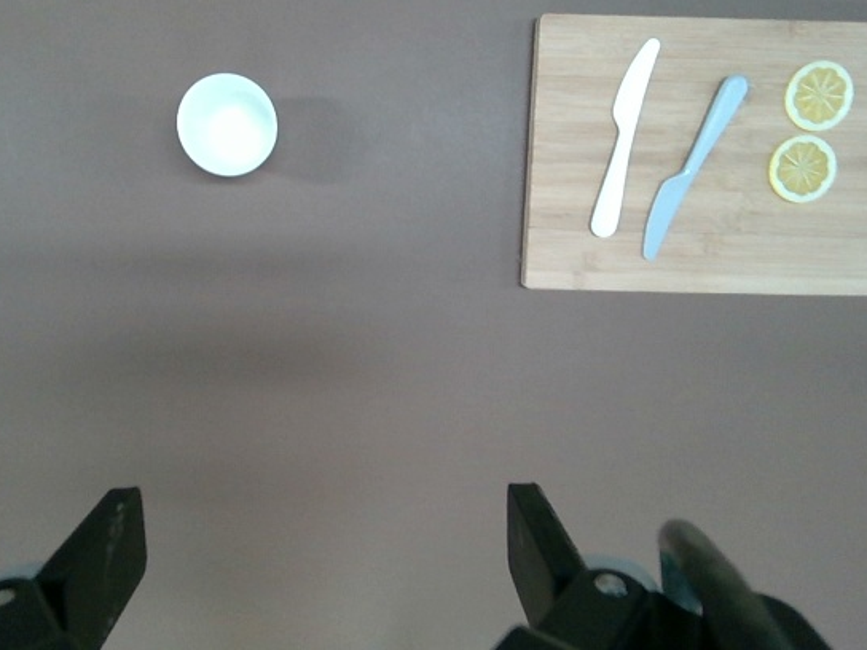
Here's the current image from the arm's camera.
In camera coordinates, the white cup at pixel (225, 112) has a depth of 52.6 cm.
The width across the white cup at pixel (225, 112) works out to 8.0 cm.
